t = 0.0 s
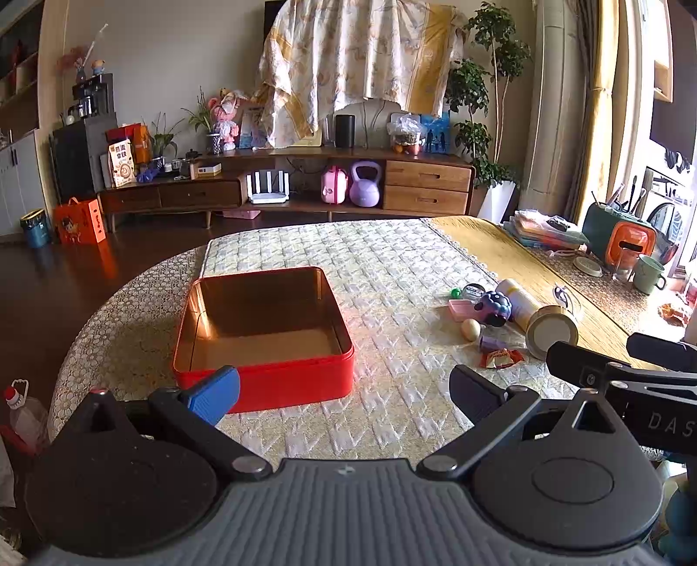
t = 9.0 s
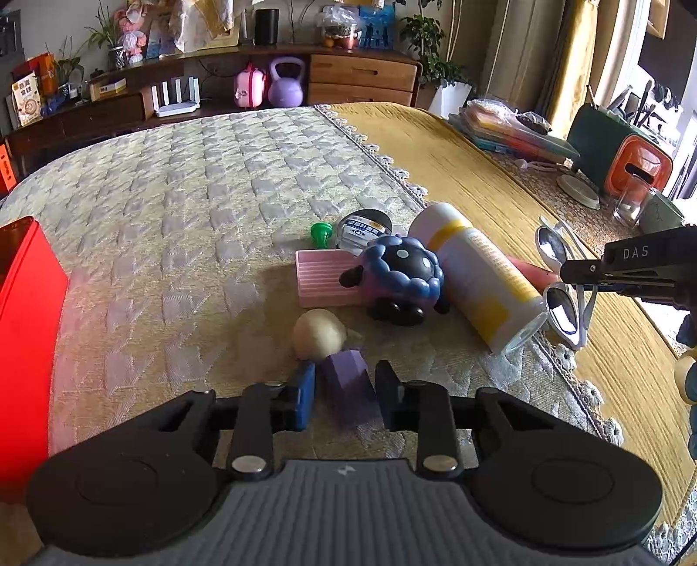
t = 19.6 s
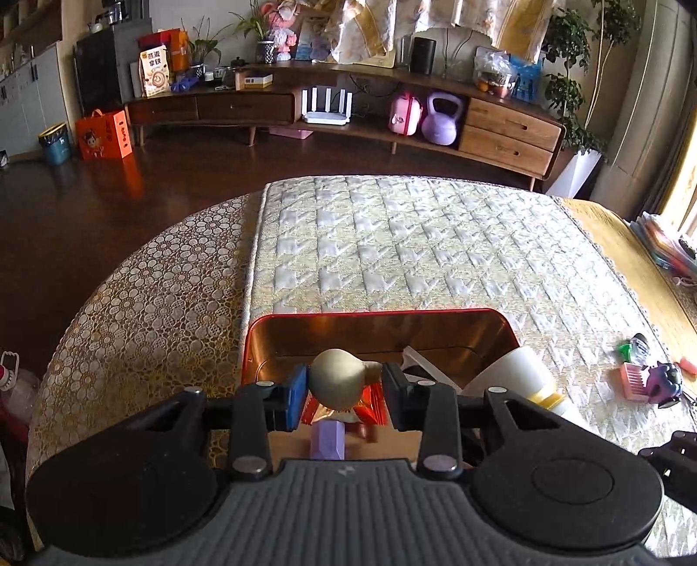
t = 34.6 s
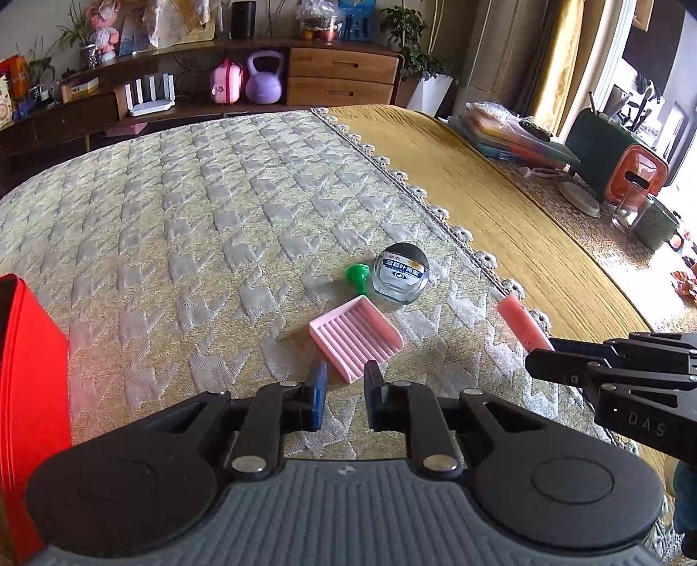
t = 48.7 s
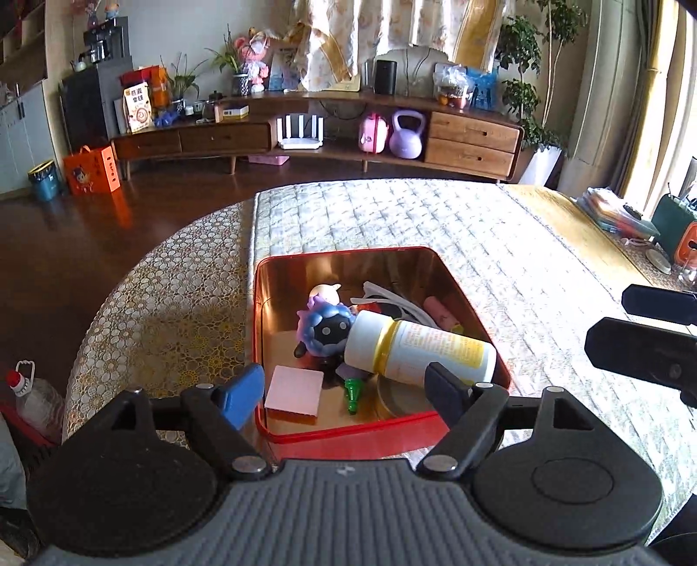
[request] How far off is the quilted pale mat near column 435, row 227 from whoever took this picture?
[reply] approximately 48.8 cm
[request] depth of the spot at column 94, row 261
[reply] approximately 118.6 cm
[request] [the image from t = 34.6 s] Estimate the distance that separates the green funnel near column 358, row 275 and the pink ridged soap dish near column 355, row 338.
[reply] approximately 4.5 cm
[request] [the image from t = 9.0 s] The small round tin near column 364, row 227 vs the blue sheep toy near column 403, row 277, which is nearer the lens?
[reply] the blue sheep toy
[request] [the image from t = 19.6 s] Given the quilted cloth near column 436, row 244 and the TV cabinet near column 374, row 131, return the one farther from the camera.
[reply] the TV cabinet
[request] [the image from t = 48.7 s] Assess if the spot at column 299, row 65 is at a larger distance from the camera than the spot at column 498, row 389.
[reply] yes
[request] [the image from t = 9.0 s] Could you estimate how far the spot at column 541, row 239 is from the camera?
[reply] approximately 24.0 cm
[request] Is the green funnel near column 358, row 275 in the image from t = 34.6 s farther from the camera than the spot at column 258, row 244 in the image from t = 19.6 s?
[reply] no
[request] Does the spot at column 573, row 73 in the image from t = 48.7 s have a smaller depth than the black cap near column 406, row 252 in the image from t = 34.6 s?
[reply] no
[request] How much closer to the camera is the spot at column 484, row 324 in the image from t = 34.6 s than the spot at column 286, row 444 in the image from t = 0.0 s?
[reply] 6.7 cm
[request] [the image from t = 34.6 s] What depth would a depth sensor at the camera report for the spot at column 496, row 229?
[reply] approximately 30.2 cm
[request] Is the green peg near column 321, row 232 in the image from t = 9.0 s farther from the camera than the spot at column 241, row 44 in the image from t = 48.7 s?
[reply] no
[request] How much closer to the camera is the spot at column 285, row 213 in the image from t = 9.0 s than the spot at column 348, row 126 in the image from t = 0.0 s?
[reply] 155.4 cm
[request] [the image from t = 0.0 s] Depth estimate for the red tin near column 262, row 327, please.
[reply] approximately 43.0 cm
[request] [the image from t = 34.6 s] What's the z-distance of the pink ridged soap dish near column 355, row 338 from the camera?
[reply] approximately 19.2 cm
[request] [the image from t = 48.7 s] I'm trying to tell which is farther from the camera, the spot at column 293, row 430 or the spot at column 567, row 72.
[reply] the spot at column 567, row 72
